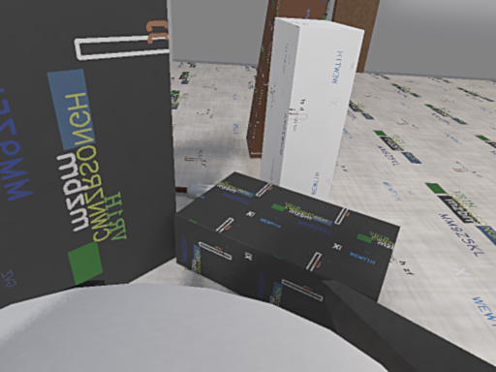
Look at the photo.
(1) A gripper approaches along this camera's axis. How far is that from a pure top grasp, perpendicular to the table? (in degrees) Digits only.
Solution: 60
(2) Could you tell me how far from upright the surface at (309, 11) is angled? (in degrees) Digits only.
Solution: 22
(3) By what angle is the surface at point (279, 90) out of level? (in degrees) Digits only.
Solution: 90
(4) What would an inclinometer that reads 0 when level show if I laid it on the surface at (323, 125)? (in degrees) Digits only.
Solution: 90
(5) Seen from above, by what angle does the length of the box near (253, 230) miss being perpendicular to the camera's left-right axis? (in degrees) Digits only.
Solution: 62
